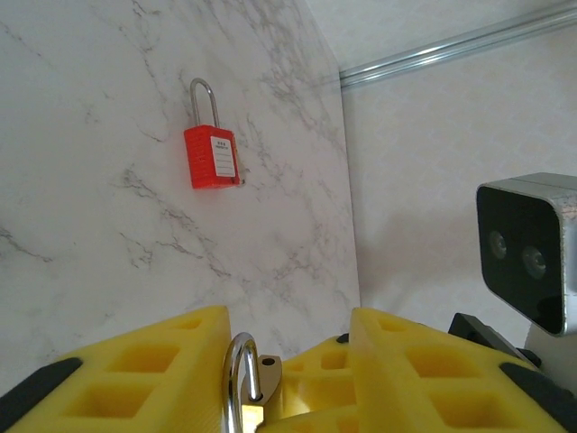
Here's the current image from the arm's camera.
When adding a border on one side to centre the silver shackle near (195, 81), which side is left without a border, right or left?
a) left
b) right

b)

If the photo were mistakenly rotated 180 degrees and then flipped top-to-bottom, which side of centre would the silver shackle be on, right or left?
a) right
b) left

a)

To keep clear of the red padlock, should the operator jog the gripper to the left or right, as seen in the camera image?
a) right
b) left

a)

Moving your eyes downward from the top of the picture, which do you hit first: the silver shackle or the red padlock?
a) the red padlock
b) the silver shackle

b)

